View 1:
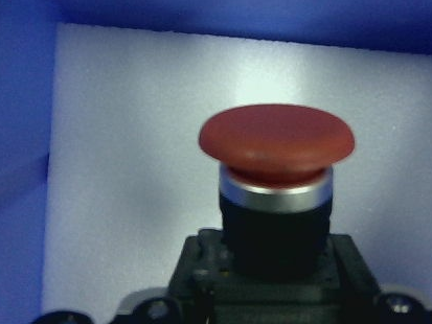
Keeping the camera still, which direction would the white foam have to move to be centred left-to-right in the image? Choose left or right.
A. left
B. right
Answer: B.
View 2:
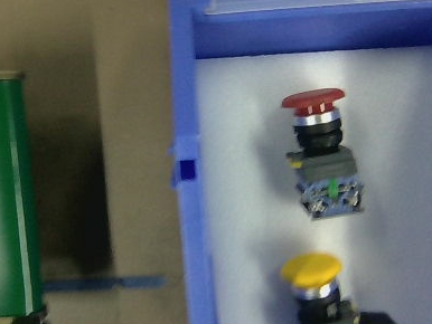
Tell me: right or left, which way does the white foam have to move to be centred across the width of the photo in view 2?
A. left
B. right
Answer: A.
